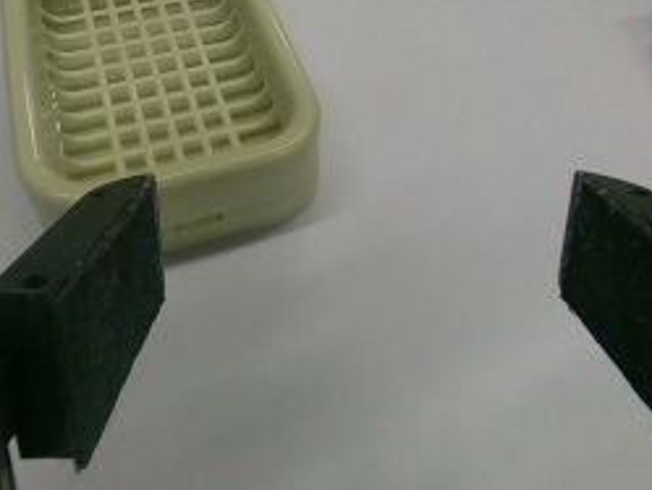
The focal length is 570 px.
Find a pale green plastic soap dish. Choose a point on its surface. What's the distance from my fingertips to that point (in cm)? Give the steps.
Where the fingertips would meet: pixel (352, 213), depth ≈ 11.4 cm
Pale green plastic soap dish: pixel (158, 87), depth ≈ 18.7 cm
Ahead = object depth − fingertip depth = 18.7 − 11.4 = 7.3 cm
Right of the fingertips ≈ -5.7 cm
Down from the fingertips ≈ -3.6 cm
Total distance = √(ahead² + right² + down²) = √(7.3² + (-5.7)² + (-3.6)²) = 9.9 cm
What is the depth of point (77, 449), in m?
0.069
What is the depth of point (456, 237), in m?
0.180
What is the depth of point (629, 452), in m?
0.145
